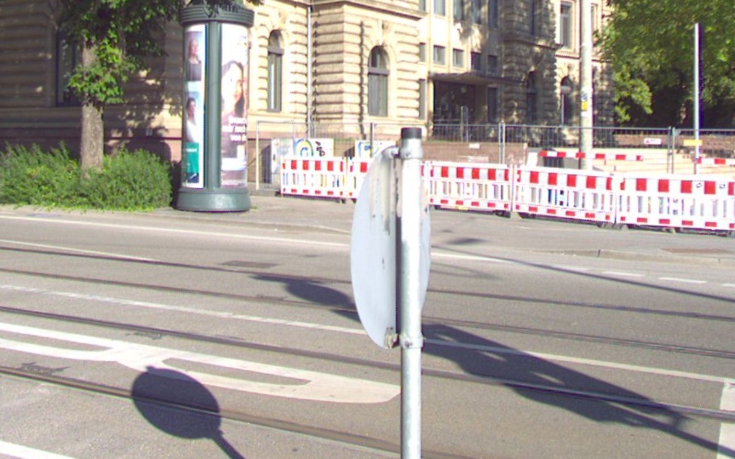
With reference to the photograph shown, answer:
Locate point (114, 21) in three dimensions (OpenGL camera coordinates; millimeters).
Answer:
(-6259, 4964, -20117)

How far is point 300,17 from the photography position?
32.6 meters

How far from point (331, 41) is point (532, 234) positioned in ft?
60.4

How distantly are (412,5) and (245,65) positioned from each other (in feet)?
63.3

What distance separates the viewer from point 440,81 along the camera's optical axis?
3911 centimetres

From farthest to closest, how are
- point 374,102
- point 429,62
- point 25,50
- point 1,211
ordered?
1. point 429,62
2. point 374,102
3. point 25,50
4. point 1,211

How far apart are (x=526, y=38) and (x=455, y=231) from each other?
1214 inches

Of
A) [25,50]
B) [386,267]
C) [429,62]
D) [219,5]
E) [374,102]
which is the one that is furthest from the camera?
[429,62]

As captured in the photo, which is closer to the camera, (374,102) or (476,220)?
(476,220)

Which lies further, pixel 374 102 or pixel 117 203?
pixel 374 102

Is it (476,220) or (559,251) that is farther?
(476,220)

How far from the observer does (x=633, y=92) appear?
218 feet

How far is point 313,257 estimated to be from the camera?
11.5 metres

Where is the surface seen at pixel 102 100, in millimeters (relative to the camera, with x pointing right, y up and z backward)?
(-6047, 2833, -18723)

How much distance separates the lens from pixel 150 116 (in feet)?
82.0

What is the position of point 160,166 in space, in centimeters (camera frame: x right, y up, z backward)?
(-495, 144, -1990)

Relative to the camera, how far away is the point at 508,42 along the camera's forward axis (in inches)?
1734

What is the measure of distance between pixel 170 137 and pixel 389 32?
12609mm

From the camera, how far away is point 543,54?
47.2 meters

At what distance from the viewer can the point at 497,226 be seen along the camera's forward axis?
1770 centimetres

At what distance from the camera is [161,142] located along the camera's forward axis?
24.8 metres

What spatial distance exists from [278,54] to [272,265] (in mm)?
22161

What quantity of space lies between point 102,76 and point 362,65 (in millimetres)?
15769
